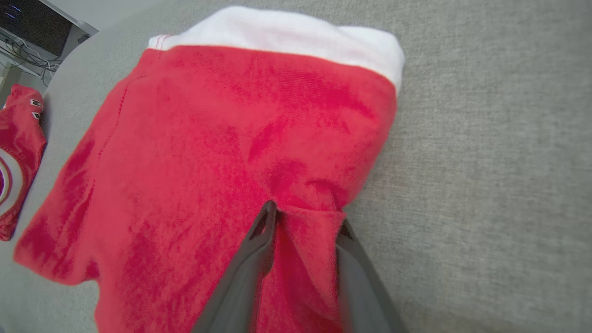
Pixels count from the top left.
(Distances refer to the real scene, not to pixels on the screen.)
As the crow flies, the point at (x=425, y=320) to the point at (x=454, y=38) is 12cm.
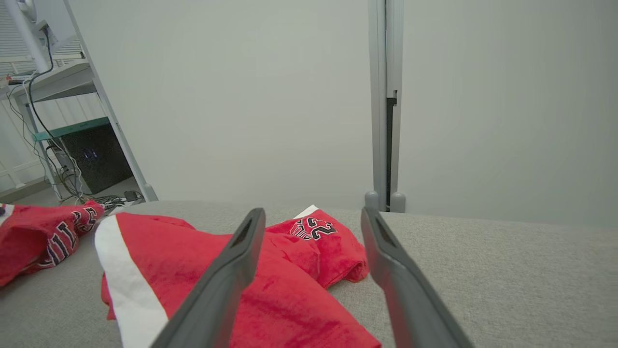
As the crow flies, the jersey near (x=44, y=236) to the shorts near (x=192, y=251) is 29cm.
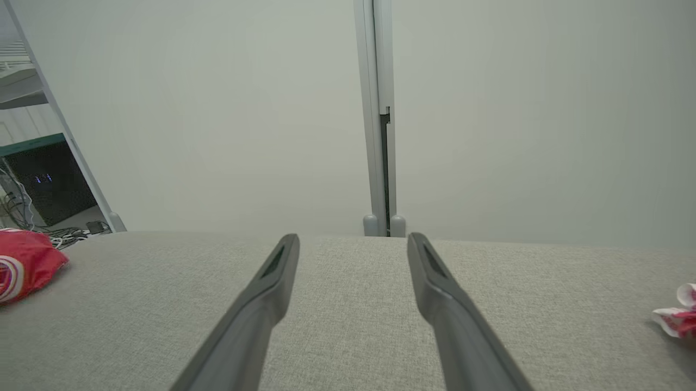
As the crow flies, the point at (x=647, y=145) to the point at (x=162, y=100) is 109cm.
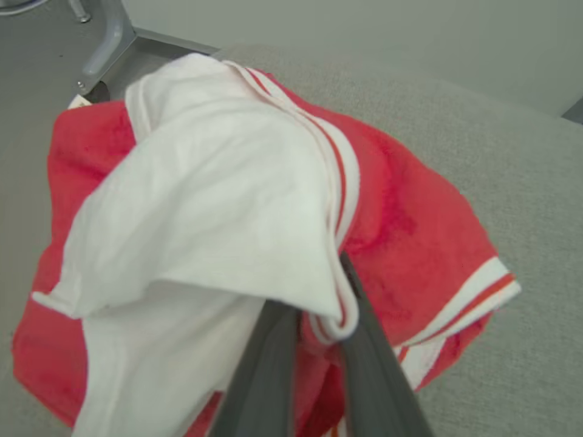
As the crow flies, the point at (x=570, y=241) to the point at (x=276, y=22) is 56cm.
